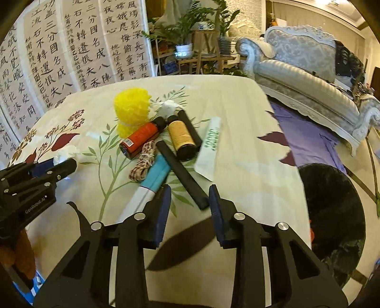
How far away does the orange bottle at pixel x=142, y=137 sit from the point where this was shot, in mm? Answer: 172 mm
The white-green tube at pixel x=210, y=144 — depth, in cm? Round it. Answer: 16 cm
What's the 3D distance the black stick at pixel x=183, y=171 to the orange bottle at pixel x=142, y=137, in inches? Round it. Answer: 3 in
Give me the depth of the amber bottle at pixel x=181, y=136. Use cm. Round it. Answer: 16 cm
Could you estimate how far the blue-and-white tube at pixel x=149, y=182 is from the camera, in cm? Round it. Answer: 14 cm
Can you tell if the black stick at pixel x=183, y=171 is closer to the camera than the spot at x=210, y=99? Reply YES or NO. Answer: YES
